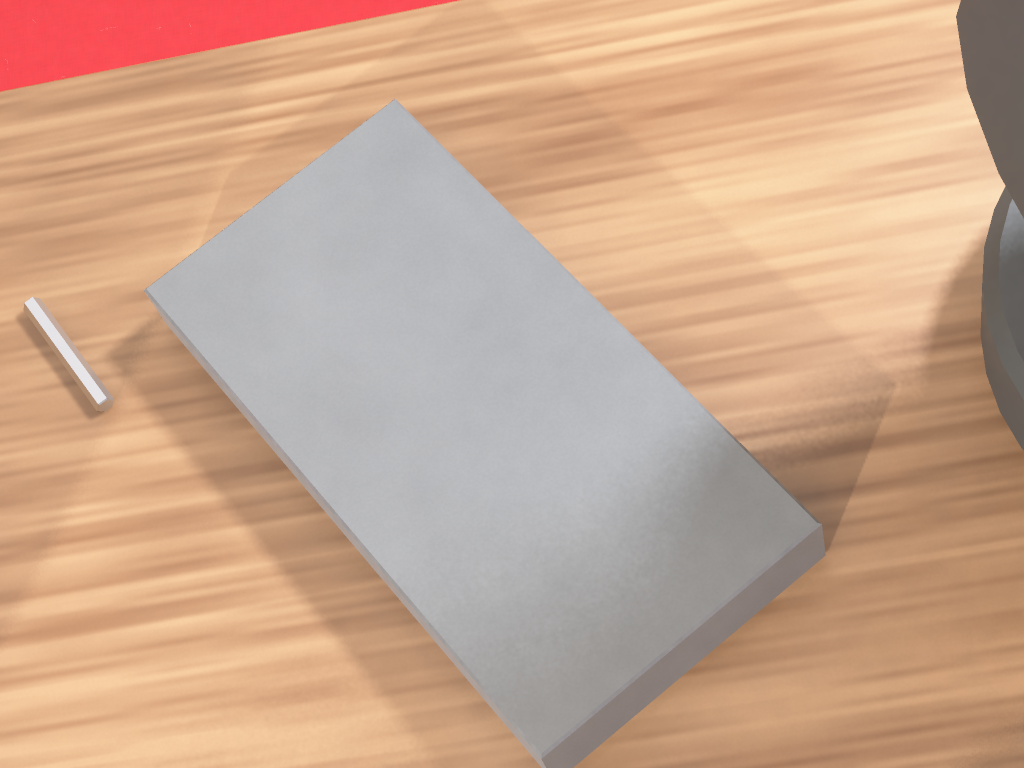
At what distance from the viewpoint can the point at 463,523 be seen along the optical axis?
54.6 cm

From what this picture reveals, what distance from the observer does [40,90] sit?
66.6 centimetres

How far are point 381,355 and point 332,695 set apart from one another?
92mm

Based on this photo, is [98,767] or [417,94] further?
[417,94]

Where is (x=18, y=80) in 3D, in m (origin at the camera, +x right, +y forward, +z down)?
(-0.426, 1.823, -0.262)

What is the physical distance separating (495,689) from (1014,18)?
20.6cm

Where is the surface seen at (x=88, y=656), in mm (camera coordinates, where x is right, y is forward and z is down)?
(-115, 573, 74)

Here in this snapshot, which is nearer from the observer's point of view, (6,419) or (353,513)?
(353,513)

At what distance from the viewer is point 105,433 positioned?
0.60 meters

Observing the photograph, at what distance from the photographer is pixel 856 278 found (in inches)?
22.97

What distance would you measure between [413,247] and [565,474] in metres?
0.08

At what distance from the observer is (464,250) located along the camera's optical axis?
0.58 meters

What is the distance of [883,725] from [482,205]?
0.18 meters

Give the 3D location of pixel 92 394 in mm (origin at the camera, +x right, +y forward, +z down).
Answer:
(-120, 605, 3)

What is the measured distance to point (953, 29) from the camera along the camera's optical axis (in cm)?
61.5

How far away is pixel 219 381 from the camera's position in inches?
23.06

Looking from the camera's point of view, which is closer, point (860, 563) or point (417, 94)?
point (860, 563)

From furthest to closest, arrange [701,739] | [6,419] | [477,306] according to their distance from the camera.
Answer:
[6,419] → [477,306] → [701,739]

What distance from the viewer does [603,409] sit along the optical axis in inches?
21.81

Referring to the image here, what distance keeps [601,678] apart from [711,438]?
70mm

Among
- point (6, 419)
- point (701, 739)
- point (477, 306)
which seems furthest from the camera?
point (6, 419)

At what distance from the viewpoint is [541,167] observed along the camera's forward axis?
2.030ft

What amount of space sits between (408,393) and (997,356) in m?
0.15
